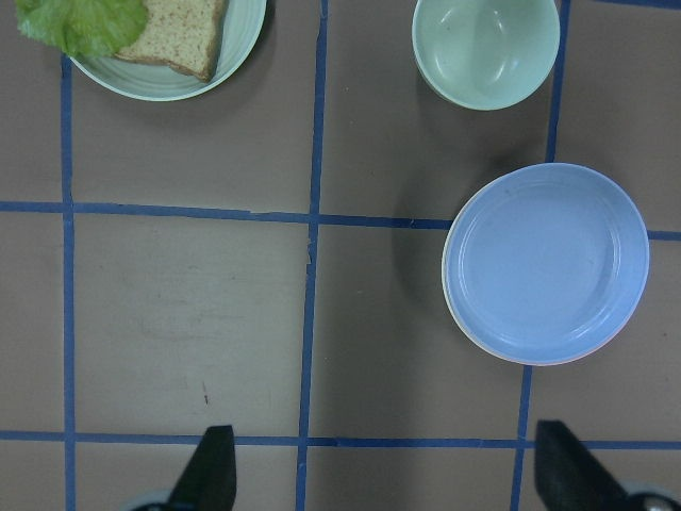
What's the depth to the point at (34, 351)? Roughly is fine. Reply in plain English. Its depth is about 51 centimeters.
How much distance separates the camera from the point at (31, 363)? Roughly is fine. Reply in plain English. Approximately 51 centimeters.
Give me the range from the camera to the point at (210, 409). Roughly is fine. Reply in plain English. 53 centimeters or so.
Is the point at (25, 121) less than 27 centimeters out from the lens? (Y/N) N
